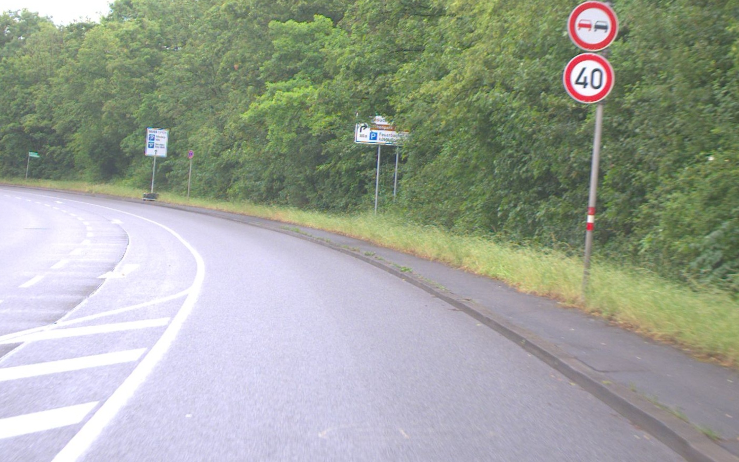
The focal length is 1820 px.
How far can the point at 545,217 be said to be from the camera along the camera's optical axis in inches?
1434

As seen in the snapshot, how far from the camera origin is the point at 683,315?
17238 millimetres

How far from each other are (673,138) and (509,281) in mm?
3496

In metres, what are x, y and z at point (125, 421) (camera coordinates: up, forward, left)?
(-1.22, 11.69, 1.57)

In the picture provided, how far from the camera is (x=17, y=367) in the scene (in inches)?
588

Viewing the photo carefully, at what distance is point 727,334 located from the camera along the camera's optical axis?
612 inches

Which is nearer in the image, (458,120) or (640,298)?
(640,298)

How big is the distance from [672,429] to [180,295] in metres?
14.5

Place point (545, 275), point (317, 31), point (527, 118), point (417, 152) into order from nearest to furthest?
point (545, 275), point (527, 118), point (417, 152), point (317, 31)

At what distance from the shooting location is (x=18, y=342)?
17.1 m

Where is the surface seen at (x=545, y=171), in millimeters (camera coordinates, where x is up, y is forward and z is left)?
(1147, 34880, -3371)

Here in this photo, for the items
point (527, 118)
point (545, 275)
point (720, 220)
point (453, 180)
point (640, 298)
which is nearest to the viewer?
point (640, 298)

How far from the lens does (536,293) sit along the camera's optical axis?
2443cm

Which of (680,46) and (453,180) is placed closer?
(680,46)

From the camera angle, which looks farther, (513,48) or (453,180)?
(453,180)

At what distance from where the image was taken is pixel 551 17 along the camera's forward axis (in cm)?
3235

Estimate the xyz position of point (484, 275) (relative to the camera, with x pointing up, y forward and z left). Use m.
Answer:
(-0.70, 28.73, -1.81)

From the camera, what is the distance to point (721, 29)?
1056 inches

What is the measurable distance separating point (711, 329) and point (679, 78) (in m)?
10.0

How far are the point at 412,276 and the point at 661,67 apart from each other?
5.95 meters

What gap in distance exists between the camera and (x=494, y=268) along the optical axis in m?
30.2

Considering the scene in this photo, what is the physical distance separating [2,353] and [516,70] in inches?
716

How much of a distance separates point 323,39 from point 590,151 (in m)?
39.8
